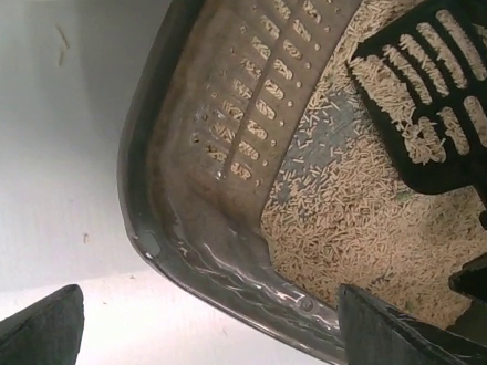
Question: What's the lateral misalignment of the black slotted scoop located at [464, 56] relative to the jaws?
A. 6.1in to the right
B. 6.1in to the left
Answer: A

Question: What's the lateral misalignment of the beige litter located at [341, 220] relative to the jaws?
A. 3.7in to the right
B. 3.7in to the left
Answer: A

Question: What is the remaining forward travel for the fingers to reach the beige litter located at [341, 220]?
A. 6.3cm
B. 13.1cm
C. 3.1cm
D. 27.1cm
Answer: B

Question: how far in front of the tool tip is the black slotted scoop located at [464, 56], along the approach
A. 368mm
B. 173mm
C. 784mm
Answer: B

